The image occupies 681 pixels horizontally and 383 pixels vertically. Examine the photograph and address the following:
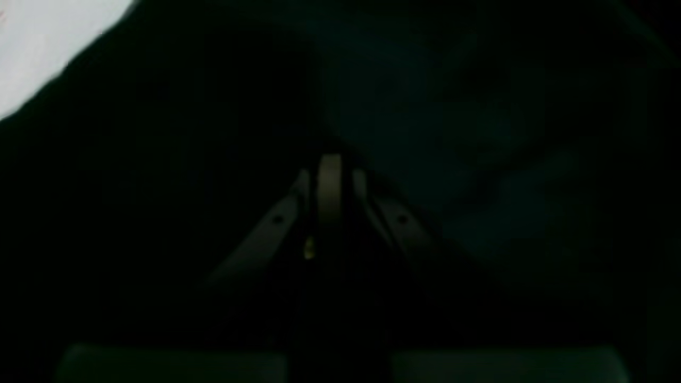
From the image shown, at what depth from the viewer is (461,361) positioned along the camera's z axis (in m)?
0.037

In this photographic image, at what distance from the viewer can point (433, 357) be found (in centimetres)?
3.8

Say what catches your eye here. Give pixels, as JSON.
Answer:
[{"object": "t-shirt", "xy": [479, 159]}]

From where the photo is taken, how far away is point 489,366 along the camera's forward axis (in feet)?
0.122
